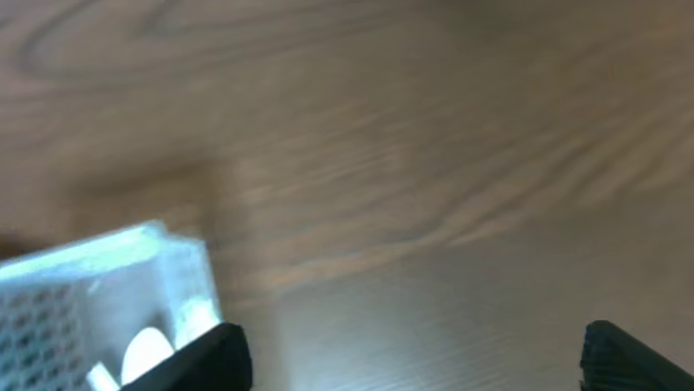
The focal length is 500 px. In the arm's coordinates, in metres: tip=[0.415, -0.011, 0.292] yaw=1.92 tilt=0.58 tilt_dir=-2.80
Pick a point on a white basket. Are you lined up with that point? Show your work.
White basket: pixel (60, 304)
Going straight down, the gripper lands at: (405, 283)
Gap right in the picture ≈ -0.257 m
Gap up in the picture ≈ -0.016 m
Picture right, in the arm's axes = (cos(yaw), sin(yaw)) = (cos(1.92), sin(1.92)) = (-0.342, 0.940)
Picture up, in the arm's axes = (-sin(yaw), cos(yaw)) = (-0.940, -0.342)
Move = gap right * picture right + gap up * picture up = -0.257 * (-0.342, 0.940) + (-0.016) * (-0.940, -0.342) = (0.103, -0.236) m
Goal = tip + move = (0.415, -0.011) + (0.103, -0.236) = (0.518, -0.247) m
Length of the move = sqrt(0.103^2 + (-0.236)^2) = 0.257 m
Lined up (within 0.02 m)? 0.257 >= 0.02, so no
